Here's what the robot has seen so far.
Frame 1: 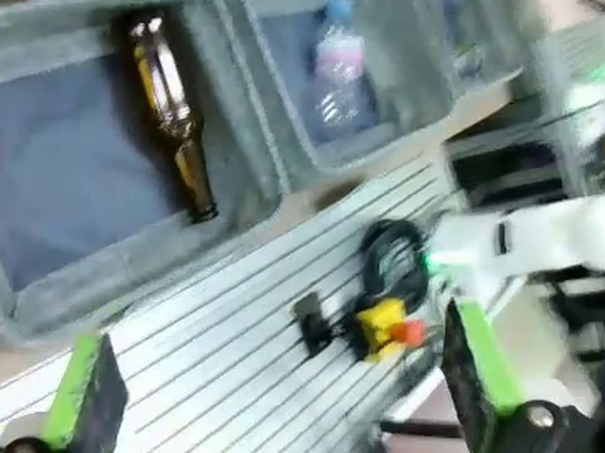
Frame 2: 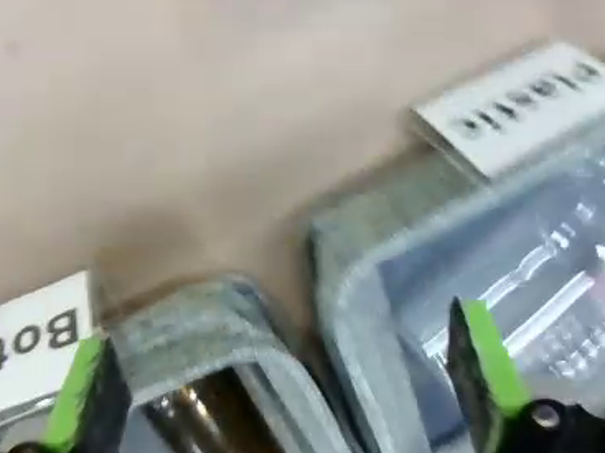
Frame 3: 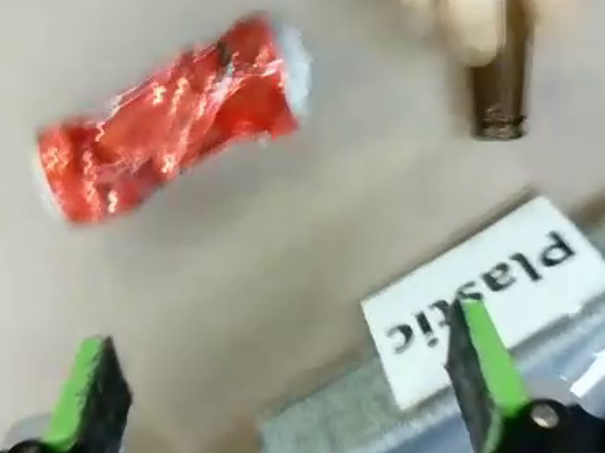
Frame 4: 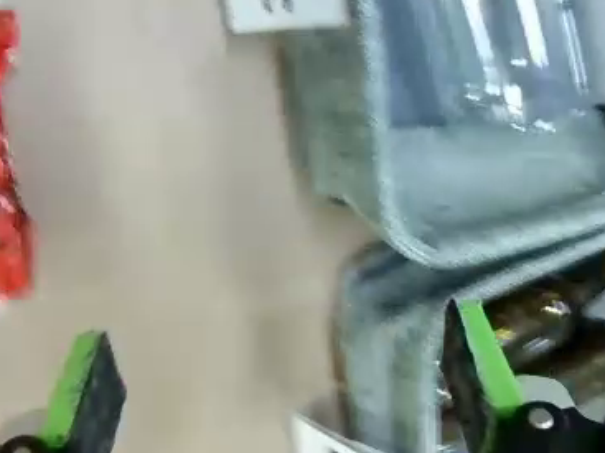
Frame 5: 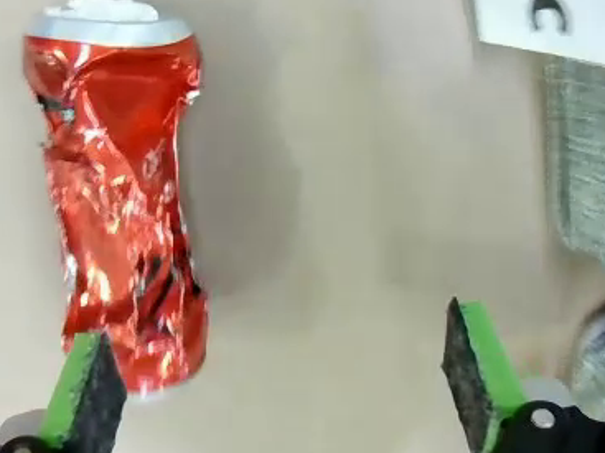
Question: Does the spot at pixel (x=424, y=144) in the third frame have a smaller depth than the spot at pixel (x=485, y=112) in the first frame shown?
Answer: yes

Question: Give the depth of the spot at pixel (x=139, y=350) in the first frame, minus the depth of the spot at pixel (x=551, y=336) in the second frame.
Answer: 0.246 m

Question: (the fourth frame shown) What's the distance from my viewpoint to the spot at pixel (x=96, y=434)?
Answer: 0.117 m

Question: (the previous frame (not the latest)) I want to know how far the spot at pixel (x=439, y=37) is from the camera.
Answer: 0.303 m

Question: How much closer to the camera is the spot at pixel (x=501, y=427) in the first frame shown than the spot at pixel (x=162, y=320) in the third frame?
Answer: 0.215 m

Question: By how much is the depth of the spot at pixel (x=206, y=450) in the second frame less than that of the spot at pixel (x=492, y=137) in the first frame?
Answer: 1.880 m

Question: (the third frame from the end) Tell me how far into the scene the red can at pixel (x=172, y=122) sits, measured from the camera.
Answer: 0.250 m

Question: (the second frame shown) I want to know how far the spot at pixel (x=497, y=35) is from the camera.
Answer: 0.341 m

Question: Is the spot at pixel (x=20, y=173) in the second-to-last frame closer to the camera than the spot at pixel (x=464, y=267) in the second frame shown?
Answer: yes

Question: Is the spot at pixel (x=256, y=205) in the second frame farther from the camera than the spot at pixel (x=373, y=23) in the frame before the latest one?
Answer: yes

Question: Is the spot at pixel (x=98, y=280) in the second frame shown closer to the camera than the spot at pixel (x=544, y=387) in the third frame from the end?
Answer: no

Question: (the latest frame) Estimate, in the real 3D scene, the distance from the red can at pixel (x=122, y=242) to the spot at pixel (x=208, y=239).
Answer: 0.049 m

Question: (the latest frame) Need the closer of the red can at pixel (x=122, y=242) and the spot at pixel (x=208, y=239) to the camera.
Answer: the red can at pixel (x=122, y=242)

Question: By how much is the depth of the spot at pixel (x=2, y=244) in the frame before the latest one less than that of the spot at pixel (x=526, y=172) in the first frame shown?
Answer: 2.151 m

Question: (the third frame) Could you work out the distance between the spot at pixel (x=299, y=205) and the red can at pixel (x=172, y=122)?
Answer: 0.082 m

